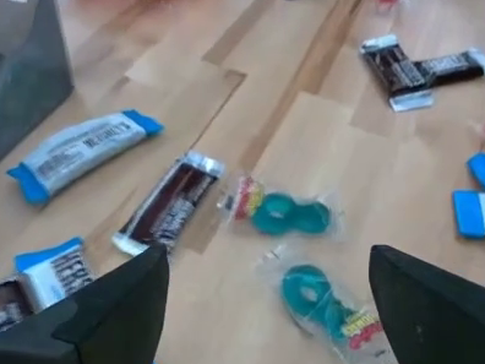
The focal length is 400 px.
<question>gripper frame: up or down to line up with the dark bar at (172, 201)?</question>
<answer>down</answer>
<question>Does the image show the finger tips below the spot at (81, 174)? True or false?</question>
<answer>True.</answer>
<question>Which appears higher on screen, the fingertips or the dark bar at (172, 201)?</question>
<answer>The dark bar at (172, 201).</answer>
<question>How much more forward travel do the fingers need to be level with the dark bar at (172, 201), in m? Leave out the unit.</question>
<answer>0.114</answer>
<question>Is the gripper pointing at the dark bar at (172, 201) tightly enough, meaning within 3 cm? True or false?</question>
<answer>False.</answer>
